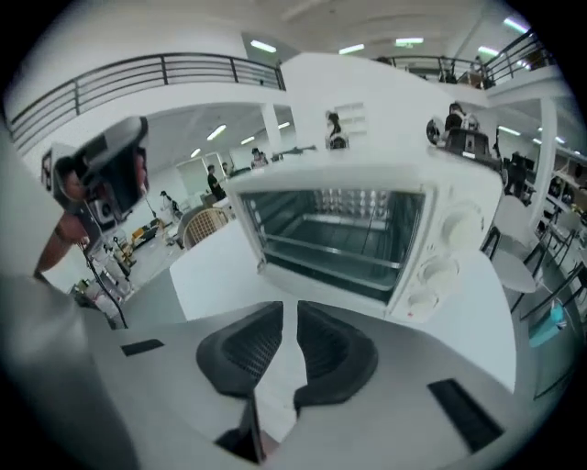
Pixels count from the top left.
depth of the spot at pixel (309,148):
303 cm
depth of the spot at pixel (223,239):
63 cm
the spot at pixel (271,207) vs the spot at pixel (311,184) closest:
The spot at pixel (311,184)
